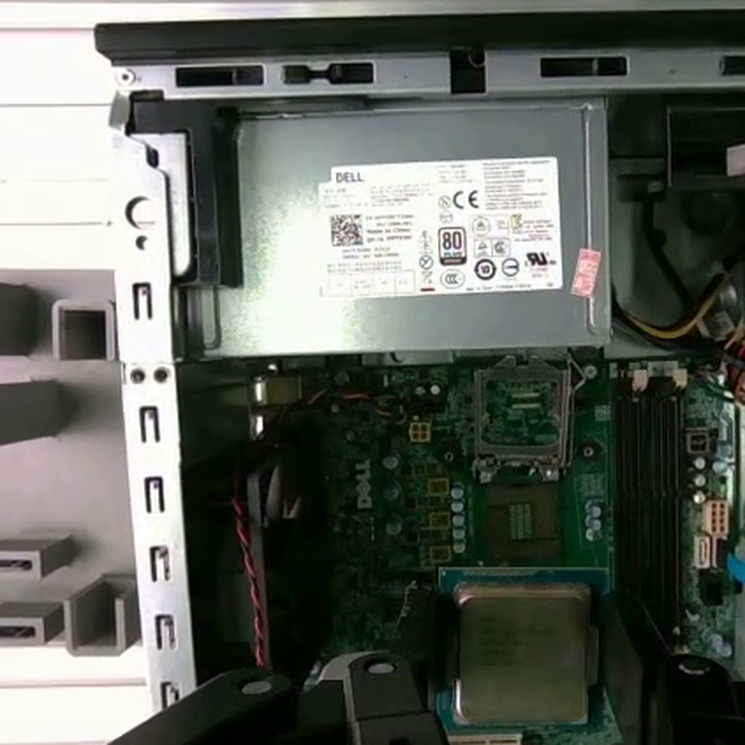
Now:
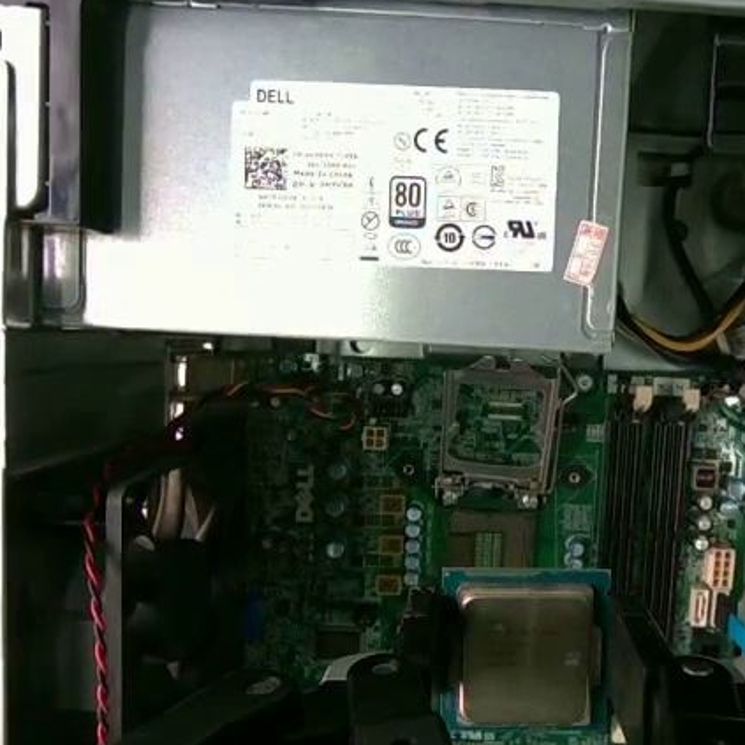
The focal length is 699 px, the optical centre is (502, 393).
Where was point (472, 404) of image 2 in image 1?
[498, 397]
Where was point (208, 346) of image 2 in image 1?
[272, 367]
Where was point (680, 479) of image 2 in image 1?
[677, 446]
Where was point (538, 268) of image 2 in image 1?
[551, 286]
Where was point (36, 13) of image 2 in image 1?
[181, 136]
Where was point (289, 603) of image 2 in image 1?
[357, 577]
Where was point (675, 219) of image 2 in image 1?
[654, 228]
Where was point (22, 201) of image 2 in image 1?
[179, 270]
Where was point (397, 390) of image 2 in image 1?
[435, 390]
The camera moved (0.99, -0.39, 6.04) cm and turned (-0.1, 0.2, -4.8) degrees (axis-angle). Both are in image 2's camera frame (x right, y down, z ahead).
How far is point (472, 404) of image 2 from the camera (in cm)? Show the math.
Same point in image 1: (498, 397)
Lens distortion: small
Without the rotation = (498, 397) rotated by (0.1, -0.2, 4.8) degrees = (495, 395)
Parallax in x = 495 − 472 = 23 px
Pixels from centre = 495 − 502 = -7 px
Depth = (focal length × move right − pixels from centre × move ahead) / parallax = (699 × 0.99 − (-7) × 6.04) / 23 = (692.01 − (-42.28)) / 23 = 734.29 / 23 = 31.9 cm
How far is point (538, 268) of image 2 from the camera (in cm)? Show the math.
Same point in image 1: (551, 286)
Lens distortion: small
Without the rotation = (551, 286) rotated by (0.1, -0.2, 4.8) degrees = (557, 289)
Parallax in y = 289 − 268 = 21 px
Pixels from centre = 289 − 393 = -104 px
Depth = (focal length × move down − pixels from centre × move ahead) / parallax = (699 × (-0.39) − (-104) × 6.04) / 21 = (-272.61 − (-628.16)) / 21 = 355.55 / 21 = 16.9 cm
